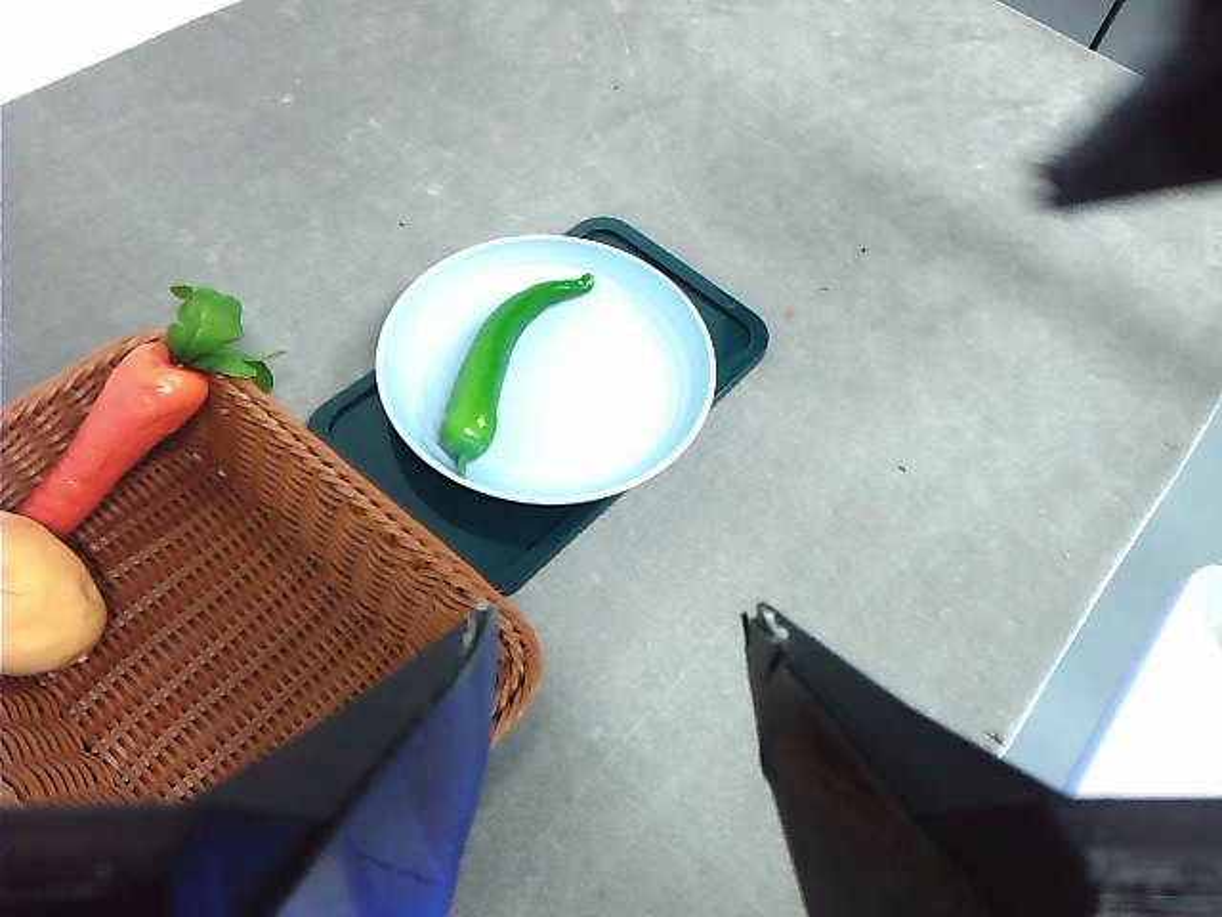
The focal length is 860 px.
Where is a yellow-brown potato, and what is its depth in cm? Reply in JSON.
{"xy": [52, 612], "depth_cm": 37.7}
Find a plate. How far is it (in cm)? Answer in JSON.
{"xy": [613, 371], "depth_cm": 54.3}
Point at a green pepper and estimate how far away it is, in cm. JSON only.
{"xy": [468, 425], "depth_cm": 48.2}
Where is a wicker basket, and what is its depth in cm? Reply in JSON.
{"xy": [264, 581], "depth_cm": 44.0}
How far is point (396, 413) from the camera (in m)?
0.486
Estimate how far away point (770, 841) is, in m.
0.409
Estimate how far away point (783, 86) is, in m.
0.719
